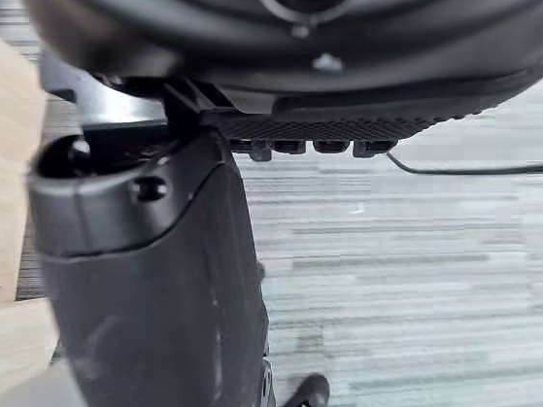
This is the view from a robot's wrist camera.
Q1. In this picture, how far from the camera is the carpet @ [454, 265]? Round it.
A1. approximately 67 cm

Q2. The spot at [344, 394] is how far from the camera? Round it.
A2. approximately 63 cm

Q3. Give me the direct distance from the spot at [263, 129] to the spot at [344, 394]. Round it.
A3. approximately 72 cm

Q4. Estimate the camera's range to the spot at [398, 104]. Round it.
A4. approximately 6 cm

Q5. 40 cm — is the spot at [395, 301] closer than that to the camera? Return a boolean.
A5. false

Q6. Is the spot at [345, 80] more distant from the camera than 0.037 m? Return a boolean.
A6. true

